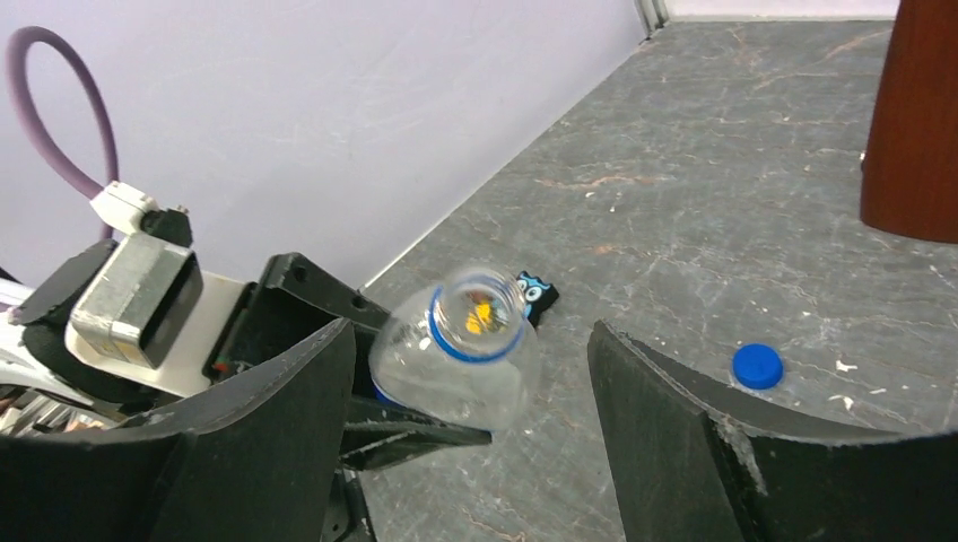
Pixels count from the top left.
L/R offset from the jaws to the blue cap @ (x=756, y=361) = 7.6 in to the right
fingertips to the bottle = 0.5 in
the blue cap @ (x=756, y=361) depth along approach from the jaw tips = 3.2 in
